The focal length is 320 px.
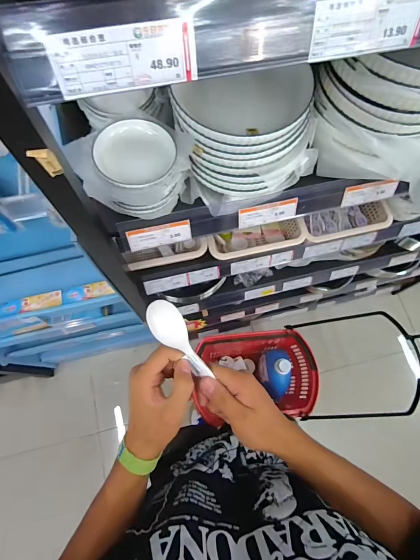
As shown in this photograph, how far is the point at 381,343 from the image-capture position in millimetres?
1601

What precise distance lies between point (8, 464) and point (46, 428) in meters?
0.267

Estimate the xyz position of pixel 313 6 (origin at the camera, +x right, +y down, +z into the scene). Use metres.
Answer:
(0.074, -0.197, 0.230)

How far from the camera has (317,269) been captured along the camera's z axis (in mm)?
983

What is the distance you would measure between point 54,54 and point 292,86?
1.008 feet

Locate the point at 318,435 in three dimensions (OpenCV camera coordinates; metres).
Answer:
(0.666, 0.952, 1.962)

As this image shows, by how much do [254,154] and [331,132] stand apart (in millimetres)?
140

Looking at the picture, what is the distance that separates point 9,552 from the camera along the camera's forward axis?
165.6cm

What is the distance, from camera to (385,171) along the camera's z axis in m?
0.466

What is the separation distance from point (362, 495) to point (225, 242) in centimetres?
48.4

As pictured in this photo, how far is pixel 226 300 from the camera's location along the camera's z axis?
3.445 ft

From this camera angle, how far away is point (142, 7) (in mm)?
217

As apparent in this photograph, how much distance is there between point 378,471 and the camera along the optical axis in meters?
1.784

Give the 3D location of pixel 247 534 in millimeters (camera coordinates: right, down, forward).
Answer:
(36, 249, 313)

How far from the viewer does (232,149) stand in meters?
0.396

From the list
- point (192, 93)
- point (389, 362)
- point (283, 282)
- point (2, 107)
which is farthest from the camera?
point (389, 362)

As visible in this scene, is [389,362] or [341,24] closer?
[341,24]

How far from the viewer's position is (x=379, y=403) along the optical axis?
168.2 centimetres

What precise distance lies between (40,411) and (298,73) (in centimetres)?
185.0

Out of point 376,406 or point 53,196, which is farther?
point 376,406

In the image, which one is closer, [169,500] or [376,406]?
[169,500]

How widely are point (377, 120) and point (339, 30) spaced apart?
7.91 inches

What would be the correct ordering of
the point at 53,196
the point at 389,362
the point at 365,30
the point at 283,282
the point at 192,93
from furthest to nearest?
1. the point at 389,362
2. the point at 283,282
3. the point at 192,93
4. the point at 53,196
5. the point at 365,30
